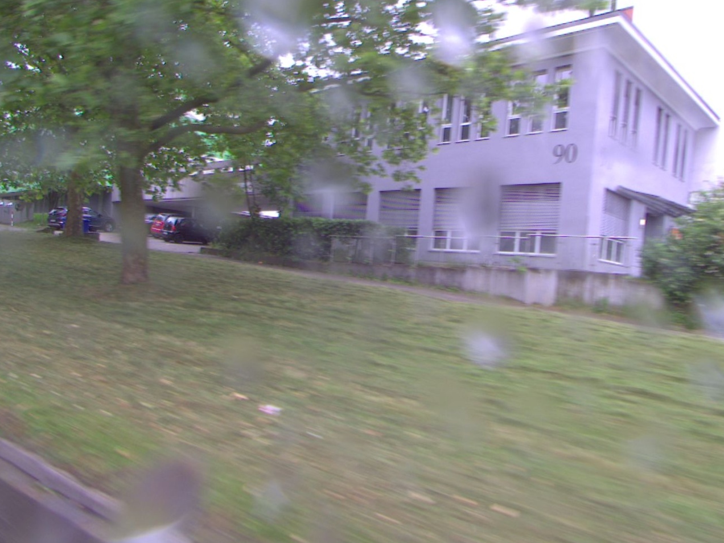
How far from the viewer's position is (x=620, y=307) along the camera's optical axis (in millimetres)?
14386

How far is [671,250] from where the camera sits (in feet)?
47.3

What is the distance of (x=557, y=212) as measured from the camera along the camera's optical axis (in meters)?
17.3

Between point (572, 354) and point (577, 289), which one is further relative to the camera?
point (577, 289)

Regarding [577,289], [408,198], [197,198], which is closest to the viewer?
[577,289]

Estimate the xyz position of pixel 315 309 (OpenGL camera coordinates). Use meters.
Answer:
(-0.83, -0.68, -10.40)

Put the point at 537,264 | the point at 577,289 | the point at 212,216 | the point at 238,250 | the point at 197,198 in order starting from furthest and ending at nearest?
1. the point at 212,216
2. the point at 197,198
3. the point at 238,250
4. the point at 537,264
5. the point at 577,289

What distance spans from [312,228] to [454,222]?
5.57m

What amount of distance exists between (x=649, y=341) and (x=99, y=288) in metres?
10.2

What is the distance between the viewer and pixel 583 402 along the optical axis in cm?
519

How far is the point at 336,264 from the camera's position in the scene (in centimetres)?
2126

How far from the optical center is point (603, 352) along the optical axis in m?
7.32

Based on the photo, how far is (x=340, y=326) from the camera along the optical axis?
28.4 ft

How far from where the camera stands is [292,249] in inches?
913

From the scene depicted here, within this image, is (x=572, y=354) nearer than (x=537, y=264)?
Yes

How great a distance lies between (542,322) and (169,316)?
6.37m

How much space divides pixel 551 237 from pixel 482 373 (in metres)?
12.5

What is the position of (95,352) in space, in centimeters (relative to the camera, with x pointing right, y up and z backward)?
(-287, -85, -651)

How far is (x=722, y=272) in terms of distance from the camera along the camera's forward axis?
41.3 ft

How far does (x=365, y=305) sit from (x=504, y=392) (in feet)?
18.5

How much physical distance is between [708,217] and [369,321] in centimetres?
970

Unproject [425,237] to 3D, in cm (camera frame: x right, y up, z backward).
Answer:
(243, 126, -2128)

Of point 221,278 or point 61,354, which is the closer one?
point 61,354
